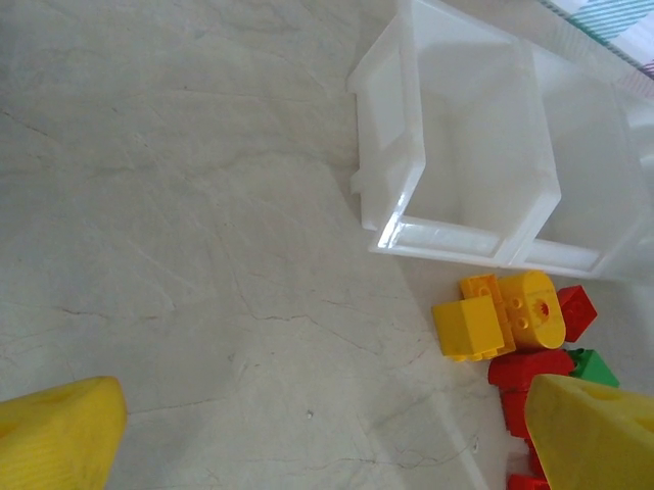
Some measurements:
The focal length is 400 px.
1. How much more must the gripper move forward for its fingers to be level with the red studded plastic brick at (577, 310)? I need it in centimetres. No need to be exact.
About 22 cm.
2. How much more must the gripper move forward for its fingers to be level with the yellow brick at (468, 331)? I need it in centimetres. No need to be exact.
About 16 cm.
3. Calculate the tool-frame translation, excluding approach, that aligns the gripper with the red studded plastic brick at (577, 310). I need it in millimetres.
Right by 226 mm / down by 133 mm.
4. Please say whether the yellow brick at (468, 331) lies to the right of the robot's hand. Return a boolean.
True
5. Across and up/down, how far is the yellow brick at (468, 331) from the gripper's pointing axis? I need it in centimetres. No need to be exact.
Right by 10 cm / down by 10 cm.
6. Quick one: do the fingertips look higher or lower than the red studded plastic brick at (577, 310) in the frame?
Lower.
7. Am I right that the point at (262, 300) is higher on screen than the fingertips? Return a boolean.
True.
